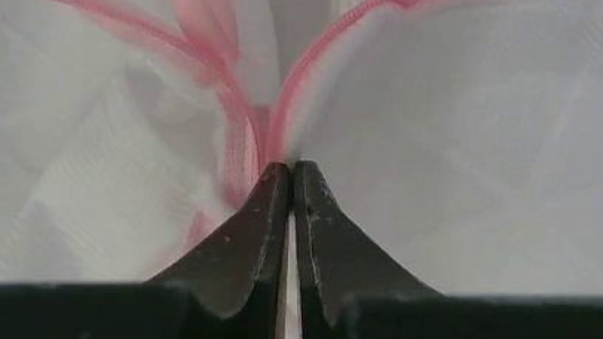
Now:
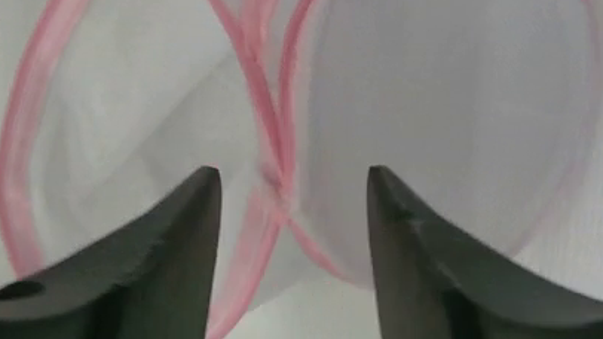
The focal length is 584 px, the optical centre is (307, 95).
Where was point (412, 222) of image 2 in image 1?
on the gripper
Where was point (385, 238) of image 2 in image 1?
on the gripper
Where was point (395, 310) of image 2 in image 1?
on the gripper
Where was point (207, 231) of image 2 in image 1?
on the gripper
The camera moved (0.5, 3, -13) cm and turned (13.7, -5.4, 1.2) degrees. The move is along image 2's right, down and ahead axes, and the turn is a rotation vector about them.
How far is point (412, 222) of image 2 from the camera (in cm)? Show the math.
Match in image 1: it moves with the camera, so can't triangulate
Depth: about 10.3 cm
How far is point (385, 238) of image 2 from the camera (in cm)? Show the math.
Match in image 1: it moves with the camera, so can't triangulate
Depth: about 11.4 cm
